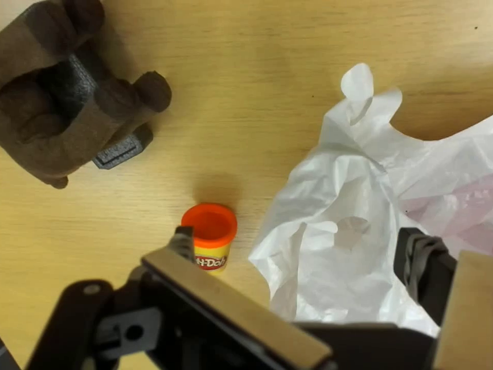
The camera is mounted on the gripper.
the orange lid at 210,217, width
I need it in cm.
5.0 cm

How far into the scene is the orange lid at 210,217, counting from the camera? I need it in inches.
13.9 in

